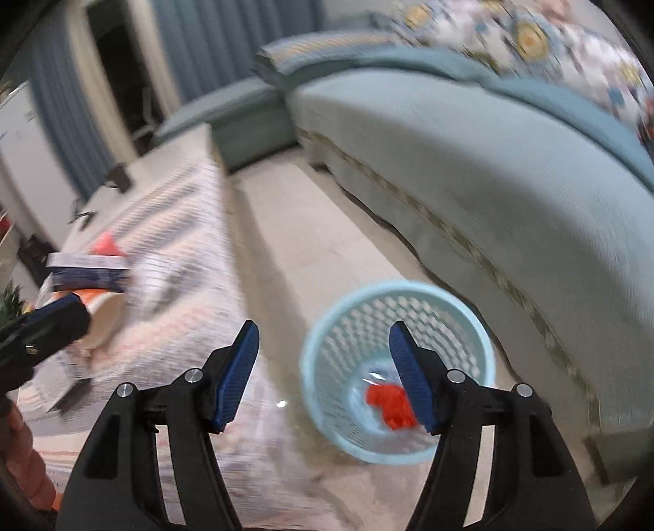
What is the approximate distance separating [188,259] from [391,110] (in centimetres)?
52.7

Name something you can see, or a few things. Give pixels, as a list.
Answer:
- light-blue mesh bin [327,339]

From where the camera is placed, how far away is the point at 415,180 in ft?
1.735

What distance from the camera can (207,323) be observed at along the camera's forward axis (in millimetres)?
222

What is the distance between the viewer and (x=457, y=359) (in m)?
0.355

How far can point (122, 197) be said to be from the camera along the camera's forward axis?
58.0cm

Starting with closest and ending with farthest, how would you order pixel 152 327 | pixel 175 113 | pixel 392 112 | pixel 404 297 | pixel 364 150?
pixel 152 327
pixel 404 297
pixel 392 112
pixel 364 150
pixel 175 113

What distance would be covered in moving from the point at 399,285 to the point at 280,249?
54.4 centimetres

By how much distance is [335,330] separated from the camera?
0.384m

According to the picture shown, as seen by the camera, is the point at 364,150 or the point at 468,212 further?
the point at 364,150

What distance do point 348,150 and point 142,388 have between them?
0.795 metres

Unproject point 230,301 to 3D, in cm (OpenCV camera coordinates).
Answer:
(-9.5, 3.6, 23.8)

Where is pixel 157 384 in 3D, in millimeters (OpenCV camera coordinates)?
(-163, 115, 184)

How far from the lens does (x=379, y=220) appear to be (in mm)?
847

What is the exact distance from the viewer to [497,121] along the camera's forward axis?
368 mm

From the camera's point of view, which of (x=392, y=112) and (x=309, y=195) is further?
(x=309, y=195)

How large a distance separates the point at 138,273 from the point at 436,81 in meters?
0.896

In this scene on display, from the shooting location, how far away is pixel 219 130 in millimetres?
1071
